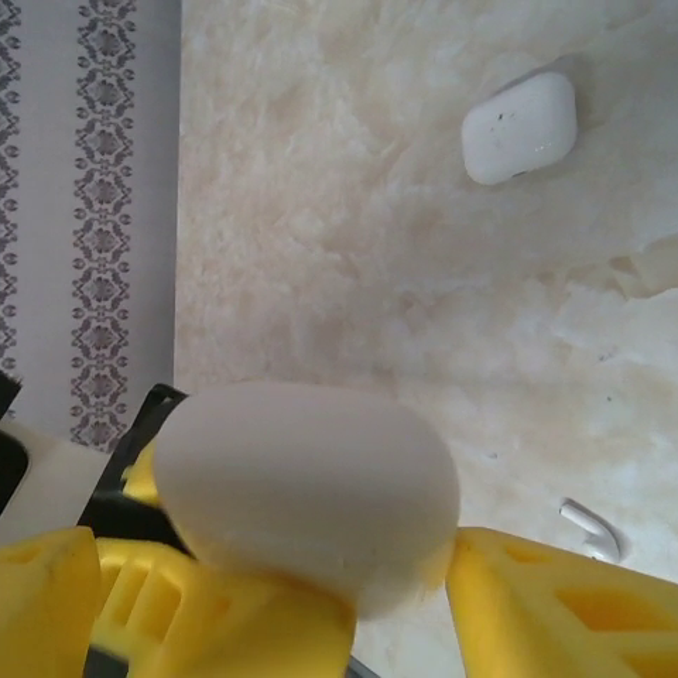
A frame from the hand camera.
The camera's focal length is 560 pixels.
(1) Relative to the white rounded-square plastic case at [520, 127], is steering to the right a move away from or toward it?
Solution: toward
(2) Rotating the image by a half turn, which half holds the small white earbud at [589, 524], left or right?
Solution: left
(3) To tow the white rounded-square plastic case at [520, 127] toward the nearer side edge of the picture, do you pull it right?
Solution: yes
